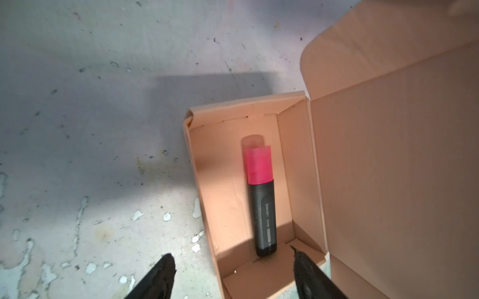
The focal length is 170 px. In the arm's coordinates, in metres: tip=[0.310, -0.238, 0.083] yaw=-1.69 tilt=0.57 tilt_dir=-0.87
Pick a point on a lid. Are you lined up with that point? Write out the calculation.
Lid: at (375, 64)
Where the gripper would land: (205, 212)
Error right in the picture ~ 0.069 m
Error up in the picture ~ 0.098 m
Picture right, in the arm's axes = (cos(yaw), sin(yaw)) = (cos(-1.69), sin(-1.69)) = (-0.119, -0.993)
Picture up, in the arm's axes = (-sin(yaw), cos(yaw)) = (0.993, -0.119)
Move = error right * picture right + error up * picture up = 0.069 * (-0.119, -0.993) + 0.098 * (0.993, -0.119) = (0.089, -0.080) m
New position = tip + move = (0.310, -0.238) + (0.089, -0.080) = (0.399, -0.318) m
Distance to move = sqrt(0.089**2 + (-0.080)**2) = 0.120 m
Lined up (within 0.02 m)? 0.120 >= 0.02, so no
